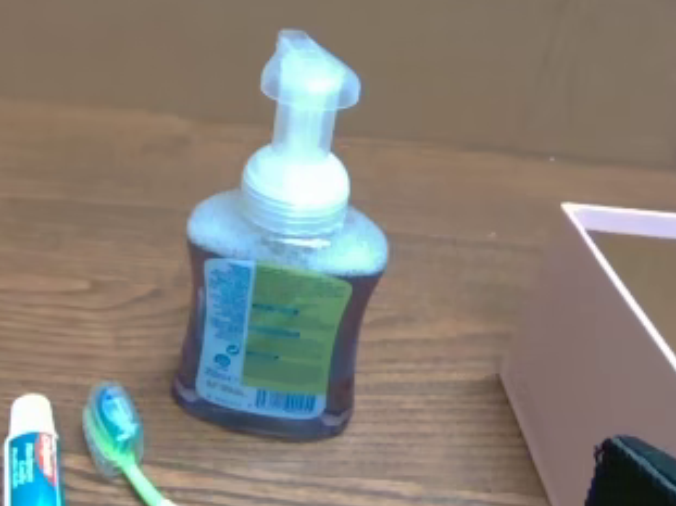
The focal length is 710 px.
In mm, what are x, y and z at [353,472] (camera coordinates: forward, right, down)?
(313, 5, 94)

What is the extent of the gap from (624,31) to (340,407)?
16.97 inches

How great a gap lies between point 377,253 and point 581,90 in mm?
403

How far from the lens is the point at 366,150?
23.50 inches

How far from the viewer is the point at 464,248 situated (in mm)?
488

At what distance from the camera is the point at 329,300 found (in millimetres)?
278

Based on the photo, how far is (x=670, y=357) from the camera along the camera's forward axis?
247 millimetres

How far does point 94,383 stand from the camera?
12.87 inches

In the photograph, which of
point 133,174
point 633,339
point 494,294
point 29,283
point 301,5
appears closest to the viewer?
point 633,339

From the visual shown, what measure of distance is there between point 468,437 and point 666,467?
0.264 m

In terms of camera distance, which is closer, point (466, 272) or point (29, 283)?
point (29, 283)

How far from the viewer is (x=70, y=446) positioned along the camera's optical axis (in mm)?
295

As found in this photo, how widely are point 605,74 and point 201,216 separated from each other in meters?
0.449

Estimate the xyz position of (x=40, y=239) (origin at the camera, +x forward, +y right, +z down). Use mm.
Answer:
(415, -183, -8)

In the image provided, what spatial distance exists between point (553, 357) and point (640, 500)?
0.243m

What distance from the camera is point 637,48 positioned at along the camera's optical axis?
59.7 cm

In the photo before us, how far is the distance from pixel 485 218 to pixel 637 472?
446 mm

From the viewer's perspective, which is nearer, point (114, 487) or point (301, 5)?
point (114, 487)

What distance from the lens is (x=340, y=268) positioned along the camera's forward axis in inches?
10.72

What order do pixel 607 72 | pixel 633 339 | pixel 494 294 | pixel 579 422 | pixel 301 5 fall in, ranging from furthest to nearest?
1. pixel 607 72
2. pixel 301 5
3. pixel 494 294
4. pixel 579 422
5. pixel 633 339

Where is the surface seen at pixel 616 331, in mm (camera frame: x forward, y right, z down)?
(278, 102, 29)

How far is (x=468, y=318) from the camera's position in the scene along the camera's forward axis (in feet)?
1.390
